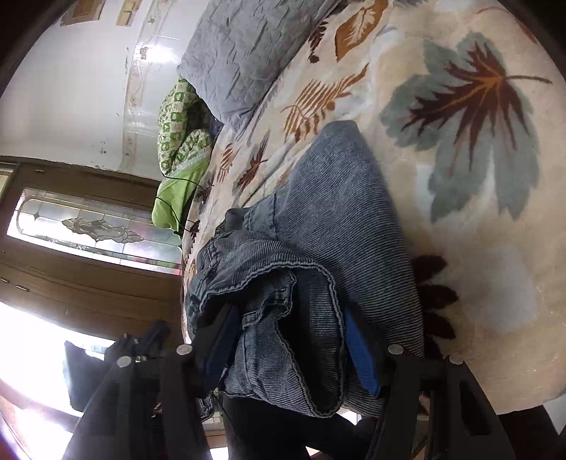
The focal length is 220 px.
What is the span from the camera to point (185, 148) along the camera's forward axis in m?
0.664

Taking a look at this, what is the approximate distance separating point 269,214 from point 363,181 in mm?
105

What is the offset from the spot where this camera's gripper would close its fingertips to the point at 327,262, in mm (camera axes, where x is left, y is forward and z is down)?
(-25, 5, -28)

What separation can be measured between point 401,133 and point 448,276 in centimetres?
9.2

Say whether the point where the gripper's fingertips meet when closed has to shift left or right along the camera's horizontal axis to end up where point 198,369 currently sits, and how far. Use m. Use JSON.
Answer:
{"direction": "left", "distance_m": 0.034}

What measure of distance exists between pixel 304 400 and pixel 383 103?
0.195 m

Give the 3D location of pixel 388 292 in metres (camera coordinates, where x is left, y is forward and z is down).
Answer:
(-0.051, 0.099, 0.021)

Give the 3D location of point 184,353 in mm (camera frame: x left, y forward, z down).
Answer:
(40, 71, 40)

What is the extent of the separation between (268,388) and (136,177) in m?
1.499

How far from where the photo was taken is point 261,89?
0.409m

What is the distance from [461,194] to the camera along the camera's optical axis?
84 mm

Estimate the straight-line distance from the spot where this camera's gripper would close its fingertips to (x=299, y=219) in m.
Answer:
0.073

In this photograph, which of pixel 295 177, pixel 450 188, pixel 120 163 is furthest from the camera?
pixel 120 163

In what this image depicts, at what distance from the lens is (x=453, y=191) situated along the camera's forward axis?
0.089 metres

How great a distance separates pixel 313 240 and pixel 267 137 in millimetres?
273

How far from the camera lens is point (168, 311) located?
101.0 cm

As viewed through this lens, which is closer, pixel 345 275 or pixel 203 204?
pixel 345 275

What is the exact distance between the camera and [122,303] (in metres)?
0.865

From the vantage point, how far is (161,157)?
2.178 feet

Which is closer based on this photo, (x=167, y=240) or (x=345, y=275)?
(x=345, y=275)

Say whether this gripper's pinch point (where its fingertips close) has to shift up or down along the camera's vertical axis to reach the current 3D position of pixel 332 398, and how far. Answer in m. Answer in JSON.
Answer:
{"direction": "down", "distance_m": 0.040}

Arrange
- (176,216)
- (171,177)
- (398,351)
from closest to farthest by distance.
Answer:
(398,351) < (171,177) < (176,216)

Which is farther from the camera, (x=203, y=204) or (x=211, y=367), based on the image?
(x=203, y=204)

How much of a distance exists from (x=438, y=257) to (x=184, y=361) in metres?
0.126

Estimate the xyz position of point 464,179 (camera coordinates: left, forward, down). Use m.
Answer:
(-0.095, 0.083, -0.038)

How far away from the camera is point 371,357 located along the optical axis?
0.229ft

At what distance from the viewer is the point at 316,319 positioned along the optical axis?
4.51 inches
